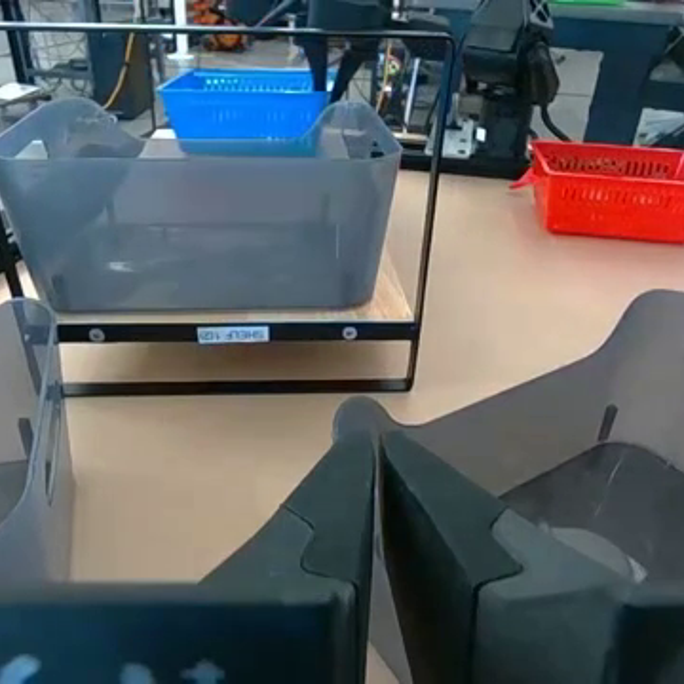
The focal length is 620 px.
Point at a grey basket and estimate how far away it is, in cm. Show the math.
Position in the image: (166, 225)
Endpoints: (4, 205), (390, 205)
Apparent size = 390 − 4 = 386 px
True size ≈ 17.8 cm
Depth = focal length × true size ÷ apparent size = 620 × 17.8 ÷ 386 = 28.6 cm
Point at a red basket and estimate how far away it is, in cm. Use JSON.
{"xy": [633, 192], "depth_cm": 51.6}
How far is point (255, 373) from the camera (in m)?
0.35
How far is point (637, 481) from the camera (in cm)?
28.9
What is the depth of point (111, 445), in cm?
30.0
